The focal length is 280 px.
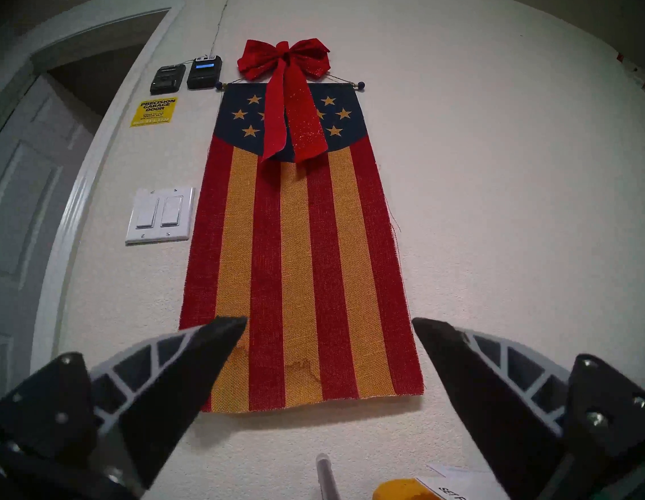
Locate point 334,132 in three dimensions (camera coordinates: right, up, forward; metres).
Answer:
(0.027, 0.259, 0.599)

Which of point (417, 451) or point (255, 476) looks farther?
point (417, 451)

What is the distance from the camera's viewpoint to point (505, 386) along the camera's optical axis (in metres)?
0.06

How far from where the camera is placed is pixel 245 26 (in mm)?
831

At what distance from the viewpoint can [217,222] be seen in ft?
1.53

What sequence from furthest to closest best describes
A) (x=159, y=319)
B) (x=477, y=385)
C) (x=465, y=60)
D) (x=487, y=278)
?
(x=465, y=60), (x=487, y=278), (x=159, y=319), (x=477, y=385)

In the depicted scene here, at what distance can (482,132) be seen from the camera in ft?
2.12

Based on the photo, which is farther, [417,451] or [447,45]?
[447,45]

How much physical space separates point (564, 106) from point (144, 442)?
1.25 m

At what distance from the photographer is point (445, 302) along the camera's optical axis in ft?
1.45

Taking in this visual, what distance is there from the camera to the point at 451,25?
95.9cm

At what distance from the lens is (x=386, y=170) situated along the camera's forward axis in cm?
56.5

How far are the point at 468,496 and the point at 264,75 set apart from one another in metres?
0.86

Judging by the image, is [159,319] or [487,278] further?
[487,278]

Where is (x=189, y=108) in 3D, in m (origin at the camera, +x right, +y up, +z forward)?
(-0.317, 0.337, 0.621)

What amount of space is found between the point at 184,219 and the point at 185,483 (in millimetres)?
399

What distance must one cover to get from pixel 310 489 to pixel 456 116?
823 mm

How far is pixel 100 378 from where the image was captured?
0.06 meters

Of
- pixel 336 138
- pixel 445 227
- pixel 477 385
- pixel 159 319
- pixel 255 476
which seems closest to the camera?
pixel 477 385

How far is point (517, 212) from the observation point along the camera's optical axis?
538mm

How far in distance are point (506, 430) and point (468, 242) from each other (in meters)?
0.50

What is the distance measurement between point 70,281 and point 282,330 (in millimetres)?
377

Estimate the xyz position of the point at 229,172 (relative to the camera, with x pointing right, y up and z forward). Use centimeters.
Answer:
(-17.9, 15.0, 52.6)
